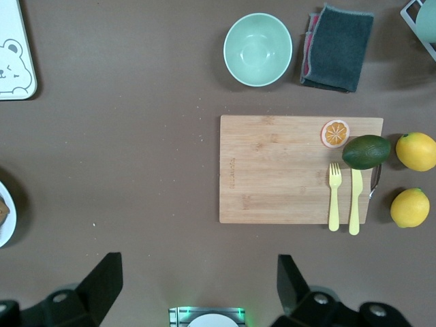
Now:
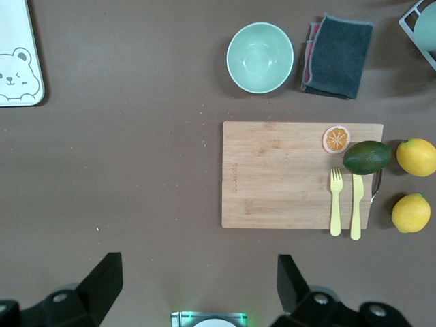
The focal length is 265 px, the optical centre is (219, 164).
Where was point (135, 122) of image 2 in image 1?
[130, 116]
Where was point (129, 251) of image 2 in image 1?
[126, 247]
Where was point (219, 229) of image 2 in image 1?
[217, 224]
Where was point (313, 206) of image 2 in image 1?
[312, 201]
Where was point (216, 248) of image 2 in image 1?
[213, 244]
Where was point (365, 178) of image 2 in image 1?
[364, 172]
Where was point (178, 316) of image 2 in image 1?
[176, 311]
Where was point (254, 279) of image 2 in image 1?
[252, 274]
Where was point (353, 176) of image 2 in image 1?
[352, 170]
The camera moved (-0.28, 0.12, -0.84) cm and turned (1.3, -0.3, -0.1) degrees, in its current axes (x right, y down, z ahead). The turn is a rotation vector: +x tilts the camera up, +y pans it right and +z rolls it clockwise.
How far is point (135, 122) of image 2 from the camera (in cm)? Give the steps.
Match in image 1: (130, 116)
Lens distortion: small
Without the rotation = (130, 116) rotated by (-1.3, 0.3, 0.1) degrees = (132, 122)
Shift in x = 132 - 135 = -3 px, too small to triangulate
Depth by eye ≈ 55.4 cm
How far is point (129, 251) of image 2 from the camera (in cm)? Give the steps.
Match in image 1: (126, 247)
Lens distortion: small
Without the rotation = (126, 247) rotated by (-1.3, 0.3, 0.1) degrees = (127, 253)
Shift in x = 127 - 129 = -2 px, too small to triangulate
Depth by eye ≈ 63.0 cm
